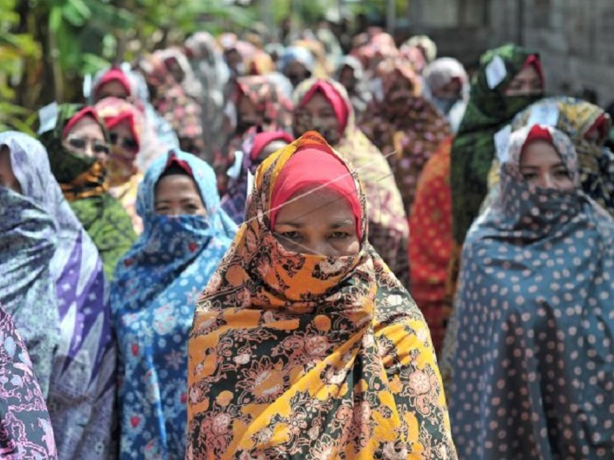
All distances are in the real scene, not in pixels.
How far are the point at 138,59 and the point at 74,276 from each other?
294 inches

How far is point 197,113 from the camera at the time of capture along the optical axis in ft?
35.5

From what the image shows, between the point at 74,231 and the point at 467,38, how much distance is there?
18.4m

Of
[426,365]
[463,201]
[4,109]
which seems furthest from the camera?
[4,109]

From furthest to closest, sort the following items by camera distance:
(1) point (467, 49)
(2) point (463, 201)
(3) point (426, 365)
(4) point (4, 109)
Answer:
(1) point (467, 49)
(4) point (4, 109)
(2) point (463, 201)
(3) point (426, 365)

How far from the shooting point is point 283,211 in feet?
10.7

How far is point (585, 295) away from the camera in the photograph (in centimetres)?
464

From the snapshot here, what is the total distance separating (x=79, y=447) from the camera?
176 inches

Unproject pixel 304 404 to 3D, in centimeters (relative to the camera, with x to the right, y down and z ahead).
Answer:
(0, 42, 316)

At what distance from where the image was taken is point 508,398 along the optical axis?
474 centimetres

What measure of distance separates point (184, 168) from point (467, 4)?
63.3 ft

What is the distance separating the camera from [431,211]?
6716 mm

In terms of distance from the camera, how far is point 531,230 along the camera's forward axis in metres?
4.83

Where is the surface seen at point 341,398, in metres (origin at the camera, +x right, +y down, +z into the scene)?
(0.08, 0.40, 3.18)

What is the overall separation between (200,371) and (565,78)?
1211 cm

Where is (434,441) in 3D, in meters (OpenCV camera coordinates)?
(0.31, 0.51, 3.22)

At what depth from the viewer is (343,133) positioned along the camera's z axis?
6.74 m

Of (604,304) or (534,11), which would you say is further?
(534,11)

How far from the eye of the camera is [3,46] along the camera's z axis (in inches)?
437

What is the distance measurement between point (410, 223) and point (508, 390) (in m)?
2.14

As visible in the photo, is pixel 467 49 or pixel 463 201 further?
pixel 467 49

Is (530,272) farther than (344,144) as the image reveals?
No

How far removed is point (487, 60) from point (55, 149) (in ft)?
7.87
